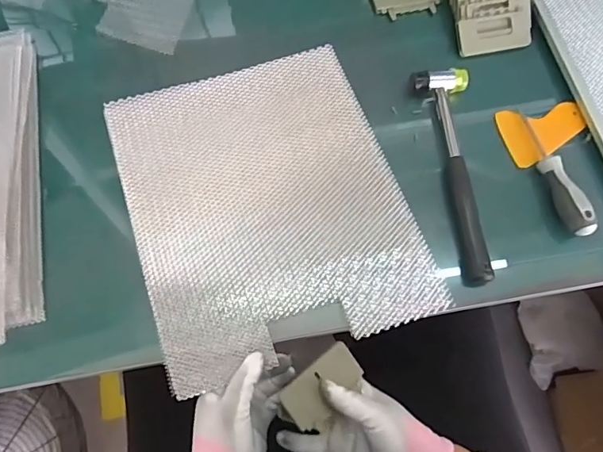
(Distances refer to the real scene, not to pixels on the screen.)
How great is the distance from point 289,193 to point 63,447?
0.779 metres

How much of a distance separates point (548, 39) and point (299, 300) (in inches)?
16.81

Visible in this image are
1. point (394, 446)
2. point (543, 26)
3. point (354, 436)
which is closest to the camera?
point (394, 446)

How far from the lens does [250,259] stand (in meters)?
0.469

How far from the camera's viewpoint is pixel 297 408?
1.453ft

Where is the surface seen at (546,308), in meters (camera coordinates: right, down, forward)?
(0.561, 0.189, 1.125)

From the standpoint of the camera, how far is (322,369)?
46.4cm

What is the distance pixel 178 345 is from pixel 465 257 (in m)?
0.294

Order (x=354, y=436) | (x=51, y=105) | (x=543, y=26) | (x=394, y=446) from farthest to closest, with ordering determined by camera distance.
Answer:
(x=51, y=105), (x=543, y=26), (x=354, y=436), (x=394, y=446)

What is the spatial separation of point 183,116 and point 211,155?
58 mm

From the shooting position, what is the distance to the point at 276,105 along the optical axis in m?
0.537

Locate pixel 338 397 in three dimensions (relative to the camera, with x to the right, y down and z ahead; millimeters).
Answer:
(34, 159, 440)

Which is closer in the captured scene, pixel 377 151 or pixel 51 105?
pixel 377 151

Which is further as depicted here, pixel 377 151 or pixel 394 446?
pixel 377 151

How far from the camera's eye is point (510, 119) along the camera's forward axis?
537 millimetres

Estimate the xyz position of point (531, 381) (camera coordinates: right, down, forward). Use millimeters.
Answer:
(537, 366, 1144)

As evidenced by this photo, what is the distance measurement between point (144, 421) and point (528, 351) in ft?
2.996

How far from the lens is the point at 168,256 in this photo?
1.501 feet

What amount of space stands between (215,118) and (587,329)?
0.983 meters

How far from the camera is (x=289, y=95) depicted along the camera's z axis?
0.540 m

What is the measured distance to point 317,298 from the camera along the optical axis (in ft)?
1.518

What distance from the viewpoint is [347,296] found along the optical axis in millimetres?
464

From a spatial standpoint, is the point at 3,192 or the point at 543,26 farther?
the point at 543,26
